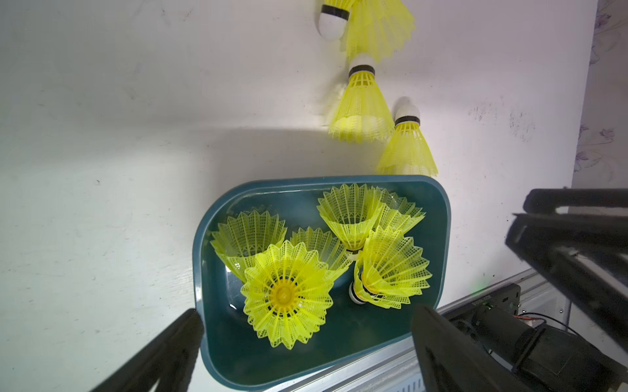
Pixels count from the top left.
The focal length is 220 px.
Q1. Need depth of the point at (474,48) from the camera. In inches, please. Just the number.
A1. 11.4

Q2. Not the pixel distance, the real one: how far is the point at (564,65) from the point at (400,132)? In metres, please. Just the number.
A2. 0.374

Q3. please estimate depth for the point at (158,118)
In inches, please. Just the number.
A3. 7.1

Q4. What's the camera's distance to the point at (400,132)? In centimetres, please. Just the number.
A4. 24.2

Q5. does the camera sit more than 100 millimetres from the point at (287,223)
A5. Yes

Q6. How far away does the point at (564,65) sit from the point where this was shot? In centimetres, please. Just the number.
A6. 36.6

